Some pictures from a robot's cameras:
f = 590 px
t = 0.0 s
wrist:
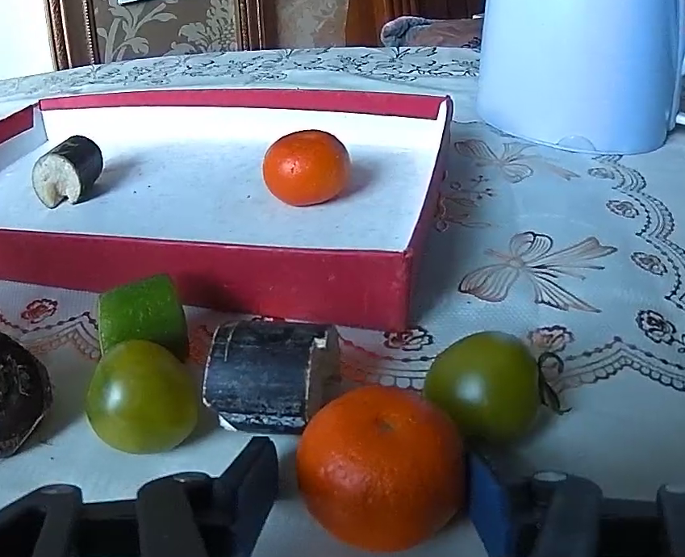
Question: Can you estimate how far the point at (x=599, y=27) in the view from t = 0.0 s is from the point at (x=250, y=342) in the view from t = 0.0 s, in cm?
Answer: 32.1cm

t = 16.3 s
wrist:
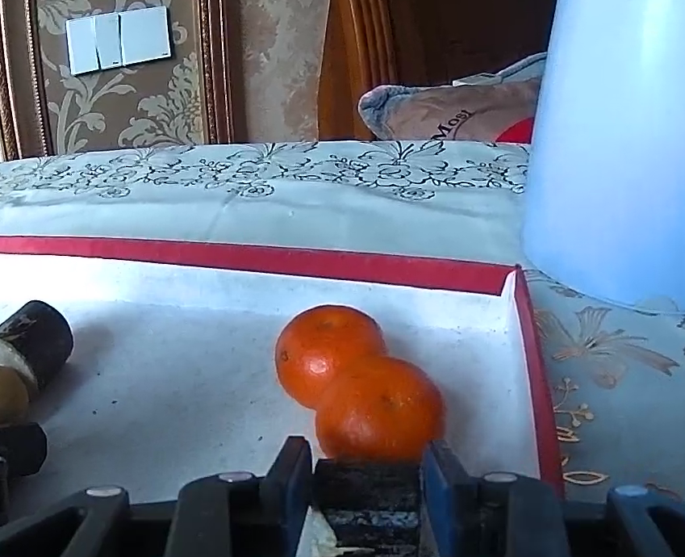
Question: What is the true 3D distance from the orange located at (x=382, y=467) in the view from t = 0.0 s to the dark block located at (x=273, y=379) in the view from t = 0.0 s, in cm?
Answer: 5.5cm

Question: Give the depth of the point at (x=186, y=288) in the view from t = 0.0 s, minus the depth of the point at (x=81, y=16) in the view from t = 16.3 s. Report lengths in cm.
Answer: -59.2cm

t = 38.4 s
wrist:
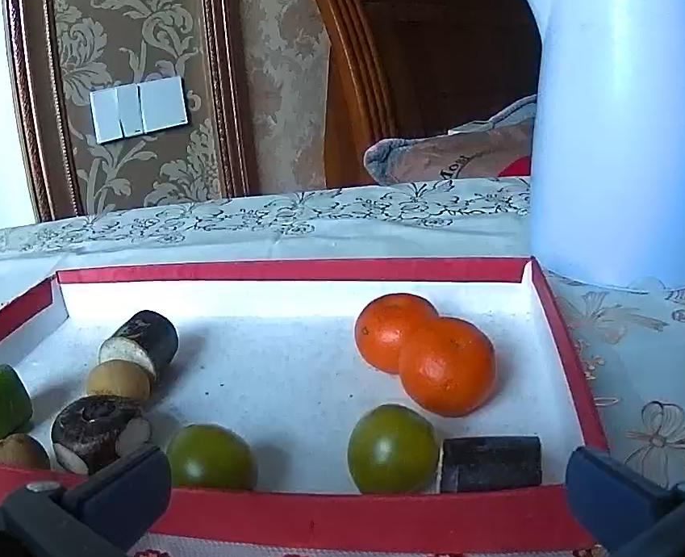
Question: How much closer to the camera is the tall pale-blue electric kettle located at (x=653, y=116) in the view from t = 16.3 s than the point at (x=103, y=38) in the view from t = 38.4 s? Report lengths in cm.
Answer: 63.8cm

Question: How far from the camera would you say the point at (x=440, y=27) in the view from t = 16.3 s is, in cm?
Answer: 123.8cm

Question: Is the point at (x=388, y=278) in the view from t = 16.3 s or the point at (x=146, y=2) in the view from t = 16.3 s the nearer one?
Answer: the point at (x=388, y=278) in the view from t = 16.3 s

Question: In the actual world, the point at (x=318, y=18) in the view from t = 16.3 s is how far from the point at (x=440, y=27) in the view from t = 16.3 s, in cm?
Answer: 27.3cm

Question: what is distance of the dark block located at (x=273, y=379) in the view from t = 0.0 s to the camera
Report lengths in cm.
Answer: 16.6cm

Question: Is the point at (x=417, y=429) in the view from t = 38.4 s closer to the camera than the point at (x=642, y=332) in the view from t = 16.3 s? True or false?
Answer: true

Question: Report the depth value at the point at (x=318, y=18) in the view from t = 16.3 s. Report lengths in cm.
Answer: 117.8cm

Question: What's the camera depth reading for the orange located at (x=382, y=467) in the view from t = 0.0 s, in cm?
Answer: 12.0cm

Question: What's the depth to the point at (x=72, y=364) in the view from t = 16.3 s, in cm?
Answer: 26.0cm

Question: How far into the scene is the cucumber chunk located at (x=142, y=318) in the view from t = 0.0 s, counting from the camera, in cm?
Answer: 19.1cm

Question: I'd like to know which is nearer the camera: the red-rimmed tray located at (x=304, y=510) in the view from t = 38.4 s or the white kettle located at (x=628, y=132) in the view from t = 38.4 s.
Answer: the red-rimmed tray

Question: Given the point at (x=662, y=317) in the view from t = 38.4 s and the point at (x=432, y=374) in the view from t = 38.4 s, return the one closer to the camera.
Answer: the point at (x=432, y=374) in the view from t = 38.4 s

